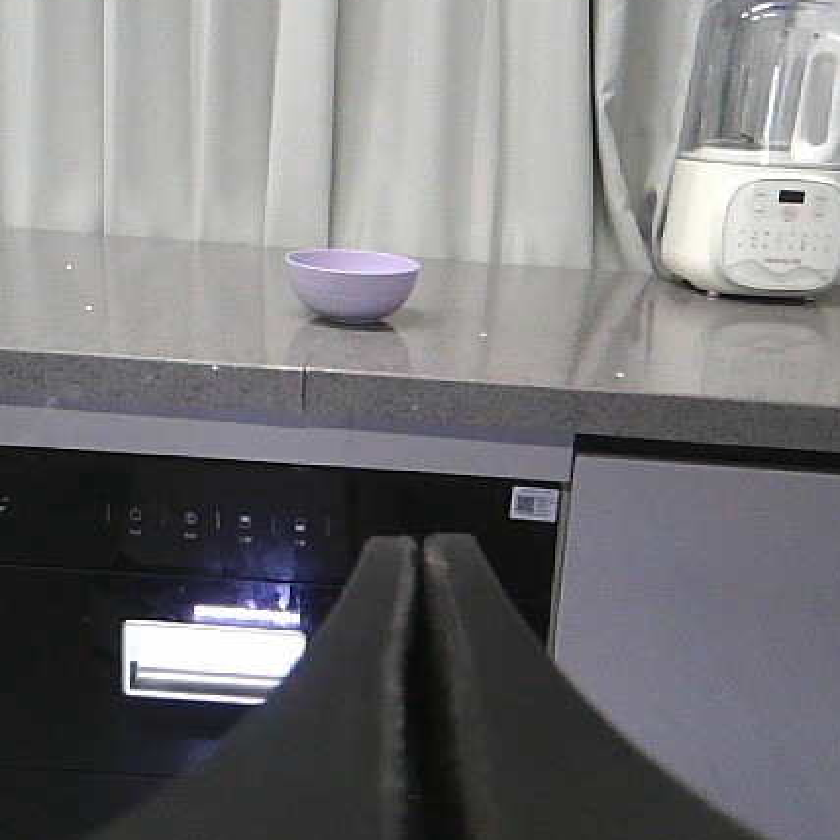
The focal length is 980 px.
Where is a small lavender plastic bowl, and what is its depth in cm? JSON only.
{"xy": [342, 285], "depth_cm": 91.6}
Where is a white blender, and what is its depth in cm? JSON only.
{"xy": [762, 173], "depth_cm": 117.8}
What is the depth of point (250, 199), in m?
1.418
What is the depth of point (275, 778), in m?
0.069
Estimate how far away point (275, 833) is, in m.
0.061
